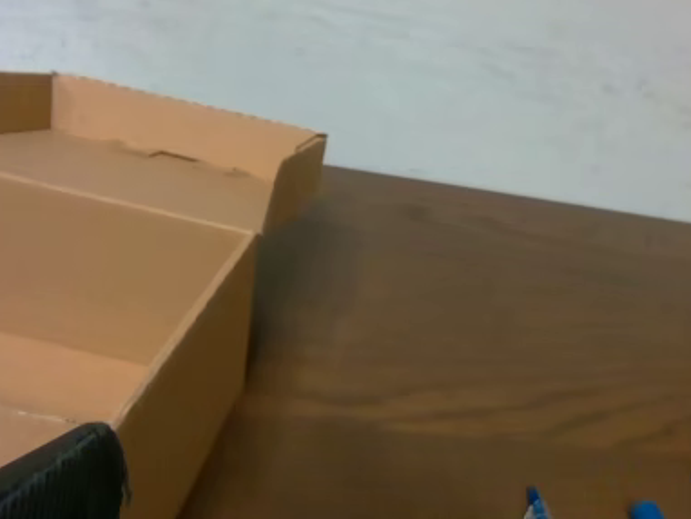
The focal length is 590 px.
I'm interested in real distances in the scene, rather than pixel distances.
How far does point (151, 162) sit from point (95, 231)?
0.321 ft

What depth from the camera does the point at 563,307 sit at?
456 millimetres

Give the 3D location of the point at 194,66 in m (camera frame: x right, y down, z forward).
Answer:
(-0.142, -0.184, 0.575)

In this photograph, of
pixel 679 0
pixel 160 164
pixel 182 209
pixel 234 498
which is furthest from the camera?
pixel 679 0

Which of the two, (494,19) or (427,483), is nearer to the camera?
(427,483)

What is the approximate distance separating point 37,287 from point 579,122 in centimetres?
50.7

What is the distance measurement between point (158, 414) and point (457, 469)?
0.551 feet

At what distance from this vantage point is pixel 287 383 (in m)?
0.35

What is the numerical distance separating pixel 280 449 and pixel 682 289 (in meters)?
0.41

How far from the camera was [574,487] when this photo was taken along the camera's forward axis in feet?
1.01

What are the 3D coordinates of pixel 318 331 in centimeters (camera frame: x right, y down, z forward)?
(-1.7, 4.7, 39.1)

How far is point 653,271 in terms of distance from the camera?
53.0 cm

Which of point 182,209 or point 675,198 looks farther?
point 675,198

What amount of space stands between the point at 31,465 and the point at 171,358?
0.13m

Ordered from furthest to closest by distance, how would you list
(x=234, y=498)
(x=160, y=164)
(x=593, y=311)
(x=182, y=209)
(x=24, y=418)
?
(x=593, y=311)
(x=160, y=164)
(x=182, y=209)
(x=234, y=498)
(x=24, y=418)

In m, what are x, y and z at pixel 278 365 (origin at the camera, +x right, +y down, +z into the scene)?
(-0.039, 0.064, 0.359)

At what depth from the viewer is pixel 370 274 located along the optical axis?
45.8cm

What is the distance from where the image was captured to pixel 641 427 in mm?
352

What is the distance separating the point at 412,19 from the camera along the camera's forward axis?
0.55m

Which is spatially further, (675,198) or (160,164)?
(675,198)

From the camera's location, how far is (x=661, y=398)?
37.9cm

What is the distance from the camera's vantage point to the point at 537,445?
13.00 inches

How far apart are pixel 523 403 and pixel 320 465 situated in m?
0.14
